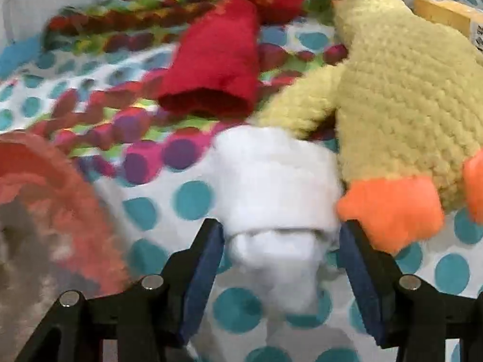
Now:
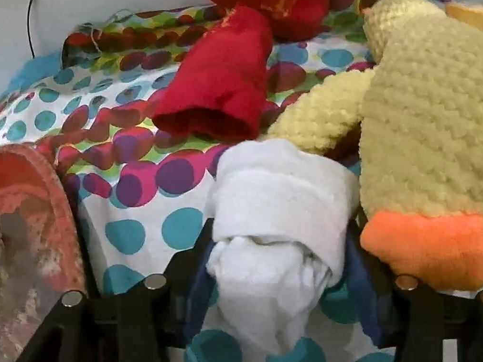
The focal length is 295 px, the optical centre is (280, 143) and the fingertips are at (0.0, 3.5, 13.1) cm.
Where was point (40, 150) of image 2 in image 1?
[34, 136]
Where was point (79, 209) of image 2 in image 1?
[92, 190]
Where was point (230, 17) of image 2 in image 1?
[225, 5]
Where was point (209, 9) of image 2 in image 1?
out of view
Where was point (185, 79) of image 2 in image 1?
[187, 63]
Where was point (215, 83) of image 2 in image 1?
[217, 67]
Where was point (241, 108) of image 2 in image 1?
[241, 88]
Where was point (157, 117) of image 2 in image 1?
[161, 98]
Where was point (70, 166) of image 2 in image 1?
[72, 150]
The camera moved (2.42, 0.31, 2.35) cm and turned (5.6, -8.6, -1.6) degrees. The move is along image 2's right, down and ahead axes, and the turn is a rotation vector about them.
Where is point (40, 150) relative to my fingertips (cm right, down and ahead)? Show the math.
In image 1: (34, 136)
Lens distortion: large, but it has little effect on this depth
Without the rotation = (34, 136) rotated by (-5.6, 8.6, 1.6) degrees = (101, 159)
Shift in x = 101 − 40 = 61 px
Pixels from centre = 101 − 280 = -179 px
Depth = (focal length × move right − pixels from centre × move ahead) ÷ shift = (295 × 2.42 − (-179) × 2.35) ÷ 61 = (713.9 − (-420.65)) ÷ 61 = 1134.55 ÷ 61 = 18.6 cm
Right of the camera ≈ -20.1 cm
Down from the camera ≈ 0.5 cm
From the fingertips = (right, down, depth) − fingertips = (-20.1, 0.5, 18.6) − (0.0, 3.5, 13.1) = (-20.1, -3.0, 5.5) cm
Between the fingers? no
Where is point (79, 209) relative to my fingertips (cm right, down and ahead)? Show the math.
In image 1: (92, 190)
Lens distortion: too large to triangulate
Estimated depth ≈ 13.6 cm
Right of the camera ≈ -11.5 cm
Down from the camera ≈ 3.7 cm
From the fingertips = (right, down, depth) − fingertips = (-11.5, 3.7, 13.6) − (0.0, 3.5, 13.1) = (-11.5, 0.2, 0.5) cm
Between the fingers? no
